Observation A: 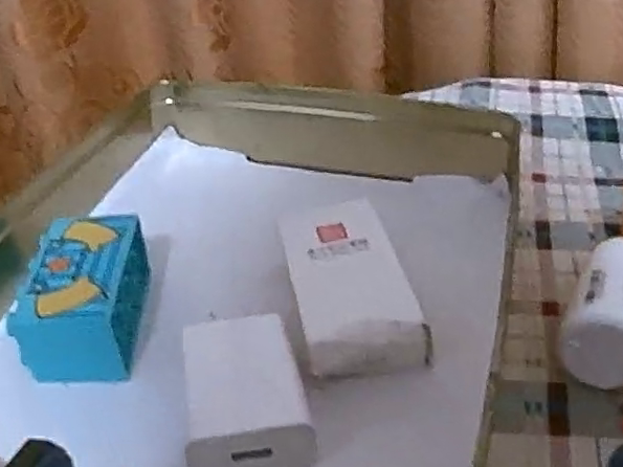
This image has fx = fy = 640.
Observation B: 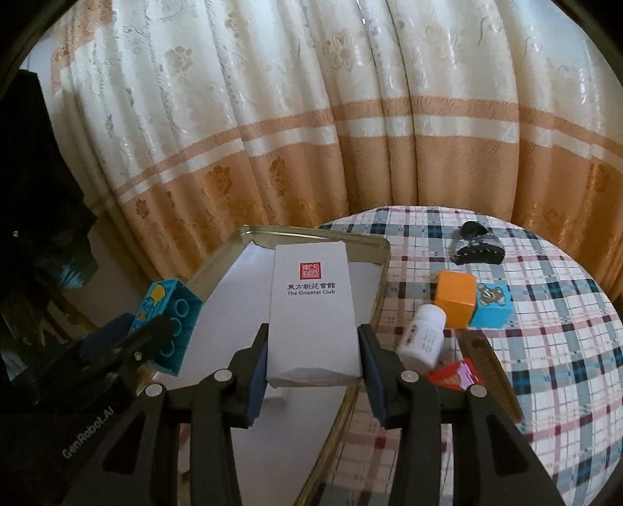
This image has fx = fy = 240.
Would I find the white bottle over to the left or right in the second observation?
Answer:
right
